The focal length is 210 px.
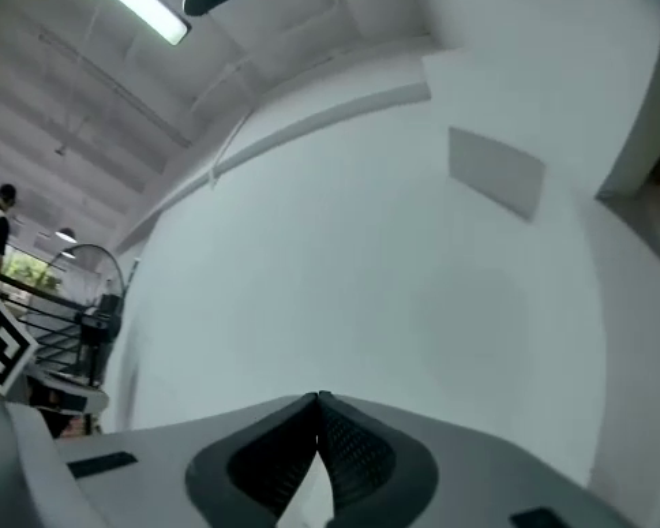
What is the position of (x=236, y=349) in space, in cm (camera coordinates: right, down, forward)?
(-26.4, 23.8, 51.5)

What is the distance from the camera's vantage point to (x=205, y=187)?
123.9 cm

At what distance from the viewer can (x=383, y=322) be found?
391mm

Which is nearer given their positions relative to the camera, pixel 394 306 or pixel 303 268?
pixel 394 306

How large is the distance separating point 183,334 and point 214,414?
1.166ft

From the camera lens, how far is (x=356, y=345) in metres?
0.391

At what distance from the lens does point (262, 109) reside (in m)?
1.296

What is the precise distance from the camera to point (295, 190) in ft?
2.367

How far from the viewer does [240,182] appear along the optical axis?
3.211ft

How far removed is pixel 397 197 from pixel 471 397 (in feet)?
1.538

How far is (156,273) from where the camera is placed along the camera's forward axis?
106.3 centimetres

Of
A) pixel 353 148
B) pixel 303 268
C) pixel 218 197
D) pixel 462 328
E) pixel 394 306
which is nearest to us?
pixel 462 328

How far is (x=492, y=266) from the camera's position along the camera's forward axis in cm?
34.6

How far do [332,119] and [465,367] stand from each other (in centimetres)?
99.8

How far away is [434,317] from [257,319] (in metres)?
0.439

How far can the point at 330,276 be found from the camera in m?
0.493

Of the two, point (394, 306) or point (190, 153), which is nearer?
point (394, 306)

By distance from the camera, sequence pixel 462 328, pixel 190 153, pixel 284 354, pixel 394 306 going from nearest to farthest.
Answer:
1. pixel 462 328
2. pixel 394 306
3. pixel 284 354
4. pixel 190 153

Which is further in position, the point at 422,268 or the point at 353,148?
the point at 353,148

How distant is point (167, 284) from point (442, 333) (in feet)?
3.977

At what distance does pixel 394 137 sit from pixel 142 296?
1614 mm

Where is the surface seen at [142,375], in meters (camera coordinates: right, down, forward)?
(-0.927, 0.522, 0.696)

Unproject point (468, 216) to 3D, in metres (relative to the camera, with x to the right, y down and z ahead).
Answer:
(0.305, -0.112, 0.412)
